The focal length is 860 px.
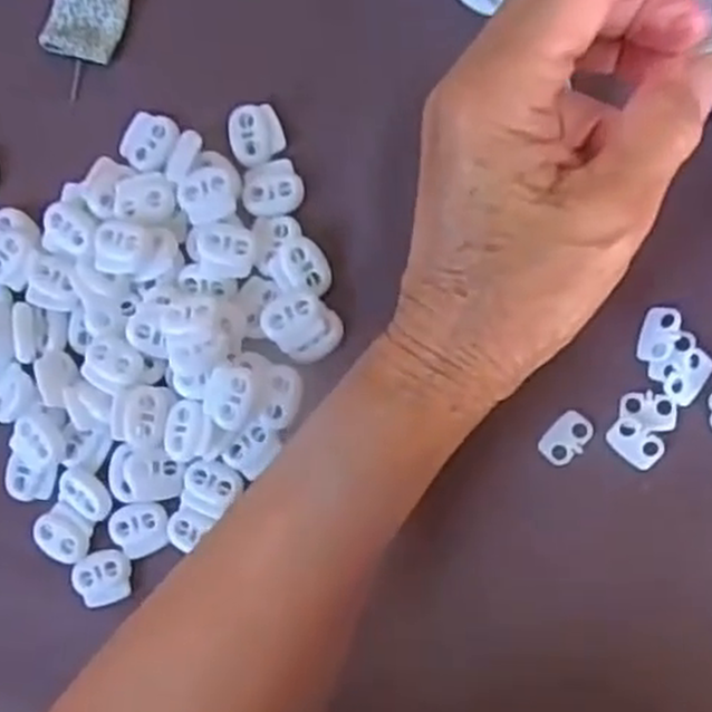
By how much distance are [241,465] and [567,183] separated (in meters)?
0.150

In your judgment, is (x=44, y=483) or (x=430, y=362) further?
(x=44, y=483)

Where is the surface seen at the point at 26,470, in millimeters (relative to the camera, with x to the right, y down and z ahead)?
(-124, 44, 325)

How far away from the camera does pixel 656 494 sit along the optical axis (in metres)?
0.288

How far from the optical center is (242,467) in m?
0.312

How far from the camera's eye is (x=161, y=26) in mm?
345

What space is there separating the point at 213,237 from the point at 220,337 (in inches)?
1.42

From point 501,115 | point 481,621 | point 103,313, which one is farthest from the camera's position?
point 103,313

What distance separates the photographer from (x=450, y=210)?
24.5 centimetres

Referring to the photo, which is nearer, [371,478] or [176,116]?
[371,478]

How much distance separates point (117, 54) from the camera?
1.132 feet

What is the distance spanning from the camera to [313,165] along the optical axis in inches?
12.78

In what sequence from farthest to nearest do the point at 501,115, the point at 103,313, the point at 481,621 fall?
the point at 103,313
the point at 481,621
the point at 501,115

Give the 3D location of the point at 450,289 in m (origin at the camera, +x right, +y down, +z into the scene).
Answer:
(0.026, -0.018, 0.245)

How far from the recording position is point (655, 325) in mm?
293

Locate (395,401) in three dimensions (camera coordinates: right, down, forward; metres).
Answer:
(0.011, 0.013, 0.249)

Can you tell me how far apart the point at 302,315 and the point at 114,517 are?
103 millimetres

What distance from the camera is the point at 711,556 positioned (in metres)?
0.283

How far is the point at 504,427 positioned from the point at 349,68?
0.142 metres

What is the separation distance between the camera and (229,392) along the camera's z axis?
301 millimetres

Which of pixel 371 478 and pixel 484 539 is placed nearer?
pixel 371 478

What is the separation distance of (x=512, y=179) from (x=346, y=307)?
9.7 centimetres

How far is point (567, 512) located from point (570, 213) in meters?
0.109
